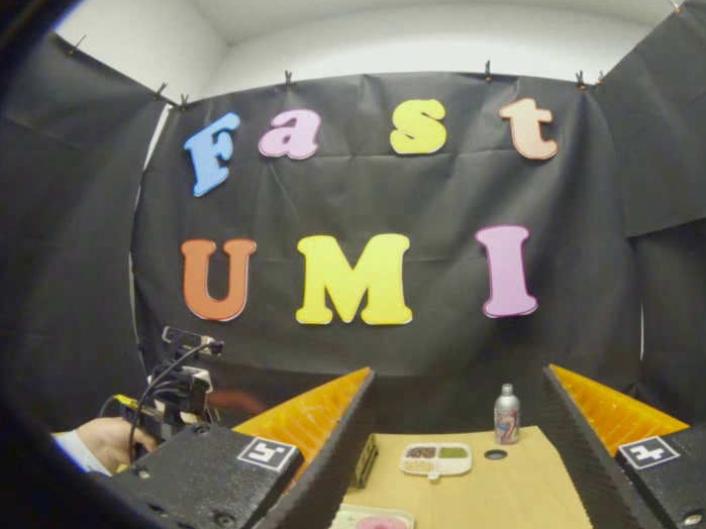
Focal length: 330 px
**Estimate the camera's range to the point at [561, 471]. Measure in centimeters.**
Around 42.9 centimeters.

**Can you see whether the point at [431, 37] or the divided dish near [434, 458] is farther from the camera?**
That would be the point at [431, 37].

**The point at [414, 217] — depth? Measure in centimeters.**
It's 93.3 centimeters away.

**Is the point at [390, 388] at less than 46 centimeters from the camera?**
No

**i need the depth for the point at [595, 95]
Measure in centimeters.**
Looks like 78.8 centimeters.

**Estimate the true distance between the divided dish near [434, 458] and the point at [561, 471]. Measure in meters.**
Roughly 0.282 meters in a straight line.

